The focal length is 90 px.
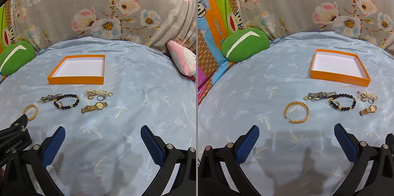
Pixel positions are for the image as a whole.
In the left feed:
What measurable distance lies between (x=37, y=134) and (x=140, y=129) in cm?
25.0

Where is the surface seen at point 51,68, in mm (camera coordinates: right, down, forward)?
(-236, -150, 420)

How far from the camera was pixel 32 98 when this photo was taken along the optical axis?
267 millimetres

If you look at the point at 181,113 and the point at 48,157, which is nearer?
the point at 48,157

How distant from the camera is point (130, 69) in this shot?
1.245 ft

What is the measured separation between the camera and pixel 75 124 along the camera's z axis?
8.13 inches

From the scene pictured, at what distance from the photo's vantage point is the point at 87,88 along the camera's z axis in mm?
296

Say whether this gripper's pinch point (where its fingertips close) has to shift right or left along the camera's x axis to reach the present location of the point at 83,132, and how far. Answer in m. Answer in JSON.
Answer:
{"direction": "left", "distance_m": 0.041}

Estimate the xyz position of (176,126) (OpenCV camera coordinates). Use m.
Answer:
(0.223, 0.080, 0.185)

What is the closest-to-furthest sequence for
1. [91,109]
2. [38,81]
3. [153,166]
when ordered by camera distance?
1. [153,166]
2. [91,109]
3. [38,81]

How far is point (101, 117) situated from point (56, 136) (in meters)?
0.146

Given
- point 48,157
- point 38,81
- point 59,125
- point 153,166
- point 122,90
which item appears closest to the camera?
point 48,157

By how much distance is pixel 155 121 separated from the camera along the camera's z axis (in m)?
0.204

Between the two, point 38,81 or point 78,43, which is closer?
point 38,81

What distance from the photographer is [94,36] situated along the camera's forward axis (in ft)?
1.920

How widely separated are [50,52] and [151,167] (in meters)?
0.779

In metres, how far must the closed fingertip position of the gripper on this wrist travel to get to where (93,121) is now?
0.087

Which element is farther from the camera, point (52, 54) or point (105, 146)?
point (52, 54)

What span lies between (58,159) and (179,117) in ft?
1.154

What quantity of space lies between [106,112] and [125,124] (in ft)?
0.184

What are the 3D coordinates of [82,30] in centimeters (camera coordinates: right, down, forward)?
(-11.8, -48.6, 54.4)

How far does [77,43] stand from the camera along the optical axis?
0.546 m

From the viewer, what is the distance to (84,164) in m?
0.142

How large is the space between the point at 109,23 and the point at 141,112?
24.27 inches

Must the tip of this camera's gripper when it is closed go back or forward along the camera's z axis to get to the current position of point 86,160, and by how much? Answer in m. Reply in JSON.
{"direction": "forward", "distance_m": 0.021}

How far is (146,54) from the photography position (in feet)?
1.703

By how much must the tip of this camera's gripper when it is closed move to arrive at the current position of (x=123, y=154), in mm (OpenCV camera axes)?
(41, 69, 27)
